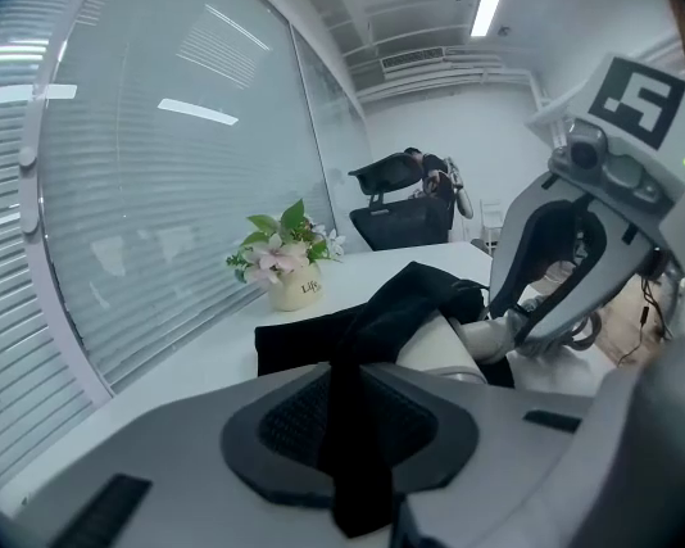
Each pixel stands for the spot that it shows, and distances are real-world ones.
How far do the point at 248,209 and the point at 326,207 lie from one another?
544 mm

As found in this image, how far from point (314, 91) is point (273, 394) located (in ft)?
5.15

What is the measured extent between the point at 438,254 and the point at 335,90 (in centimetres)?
198.5

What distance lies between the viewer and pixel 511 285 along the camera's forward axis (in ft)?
0.35

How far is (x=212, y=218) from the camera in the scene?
40.2 cm

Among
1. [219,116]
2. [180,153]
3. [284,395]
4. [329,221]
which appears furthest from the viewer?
[329,221]

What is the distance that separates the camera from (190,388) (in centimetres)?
19.7

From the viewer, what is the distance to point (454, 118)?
2241 millimetres

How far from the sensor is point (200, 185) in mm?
366

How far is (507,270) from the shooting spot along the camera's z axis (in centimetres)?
10.9

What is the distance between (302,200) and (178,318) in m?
0.35

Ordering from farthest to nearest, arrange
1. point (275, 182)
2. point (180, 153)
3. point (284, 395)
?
point (275, 182), point (180, 153), point (284, 395)

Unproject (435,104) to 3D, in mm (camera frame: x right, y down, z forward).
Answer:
(1497, -2657, 2249)

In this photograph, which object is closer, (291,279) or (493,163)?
(291,279)

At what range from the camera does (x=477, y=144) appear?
2279 millimetres

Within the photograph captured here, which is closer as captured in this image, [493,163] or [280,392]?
[280,392]

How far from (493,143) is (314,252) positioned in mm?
3604

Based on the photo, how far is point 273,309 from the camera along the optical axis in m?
0.40

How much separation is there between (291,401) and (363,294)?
331 mm

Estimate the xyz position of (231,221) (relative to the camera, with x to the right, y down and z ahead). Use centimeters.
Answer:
(-29.4, -13.8, 45.6)

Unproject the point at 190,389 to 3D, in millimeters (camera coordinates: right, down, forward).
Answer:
(-199, 157, 195)

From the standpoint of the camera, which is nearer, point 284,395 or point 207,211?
point 284,395

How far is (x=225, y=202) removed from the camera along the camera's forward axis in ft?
1.43
